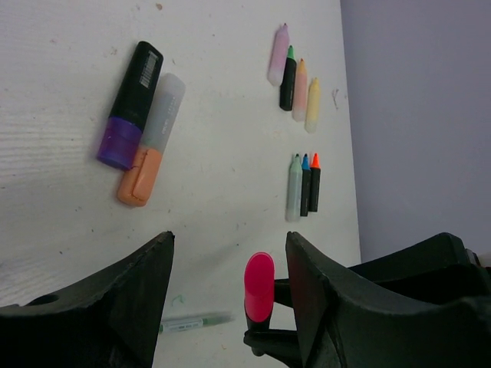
Prompt: Looking at this frame, should the TCP go left to align with the purple cap at (121, 137)? Write 1 for yes and 0 for no.
Response: 1

Prompt: Does the pink cap at (259, 268) lie on the left-hand or right-hand side of the gripper?
Response: right

Prompt: Moving forward 60 millimetres along where it's aimed, does the hand stay short of the purple cap at (121, 137)? Write 1 for yes and 0 for no.
Response: 1

